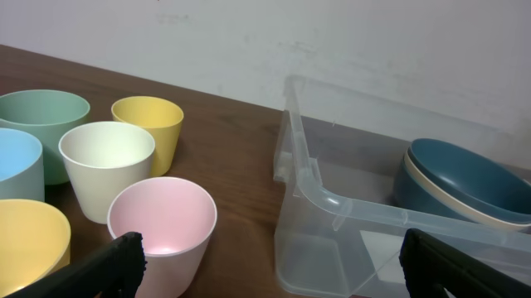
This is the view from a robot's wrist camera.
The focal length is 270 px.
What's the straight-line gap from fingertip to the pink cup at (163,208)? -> 6.7in
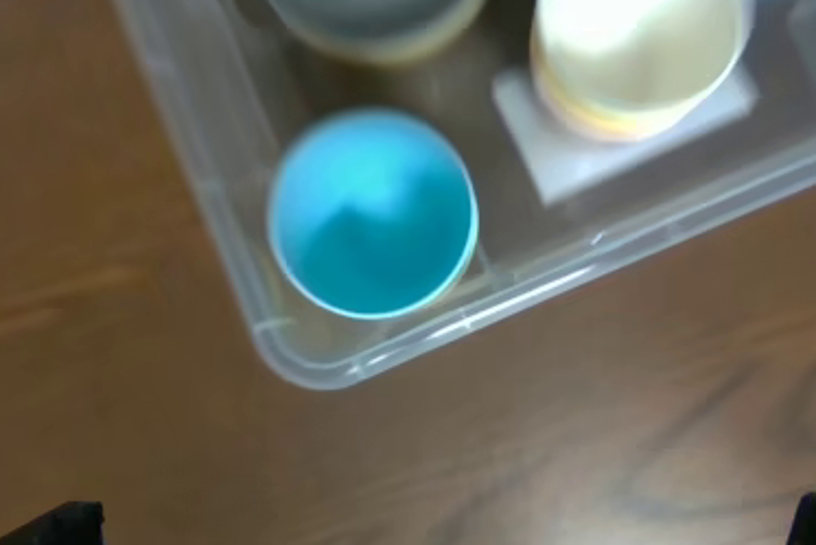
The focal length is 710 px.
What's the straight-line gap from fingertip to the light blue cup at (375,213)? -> 8.9in
